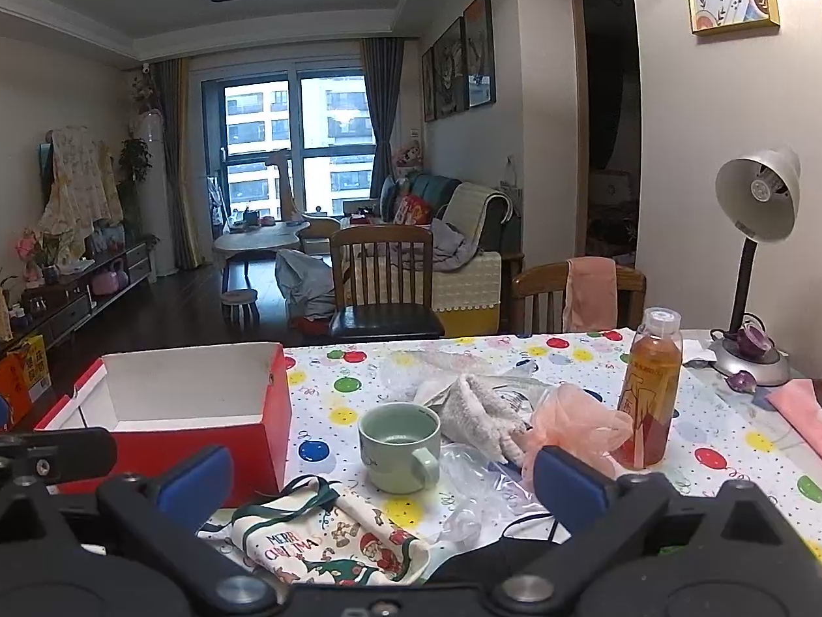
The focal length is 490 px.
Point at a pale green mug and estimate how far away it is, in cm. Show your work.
Location: (401, 447)
Opposite edges: (360, 448), (439, 448)
Size in the image = 439 - 360 = 79 px
Real size ≈ 8.0 cm
Depth = focal length * real size / size in the image = 490 * 8.0 / 79 = 49.6 cm
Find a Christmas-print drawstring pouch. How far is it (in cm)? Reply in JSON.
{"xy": [332, 541], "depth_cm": 41.6}
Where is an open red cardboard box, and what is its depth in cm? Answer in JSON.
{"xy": [189, 407], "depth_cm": 64.5}
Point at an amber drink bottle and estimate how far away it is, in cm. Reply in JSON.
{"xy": [652, 391], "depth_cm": 46.4}
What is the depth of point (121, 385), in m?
0.62
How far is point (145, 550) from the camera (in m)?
0.07
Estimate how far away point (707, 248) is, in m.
0.99
